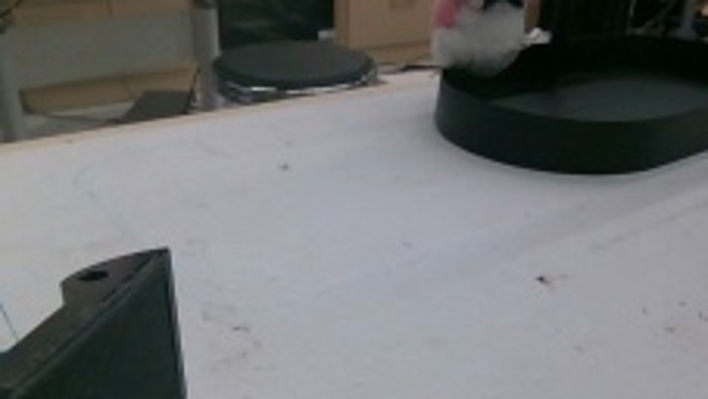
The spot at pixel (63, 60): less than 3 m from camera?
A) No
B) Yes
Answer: B
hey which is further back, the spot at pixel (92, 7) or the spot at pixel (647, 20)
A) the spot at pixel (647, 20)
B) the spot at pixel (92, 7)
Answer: A
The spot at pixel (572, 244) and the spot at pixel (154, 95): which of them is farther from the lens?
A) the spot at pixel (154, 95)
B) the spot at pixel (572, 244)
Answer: A
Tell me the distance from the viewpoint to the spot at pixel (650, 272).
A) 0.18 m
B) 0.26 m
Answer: B
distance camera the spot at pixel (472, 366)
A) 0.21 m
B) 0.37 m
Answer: A
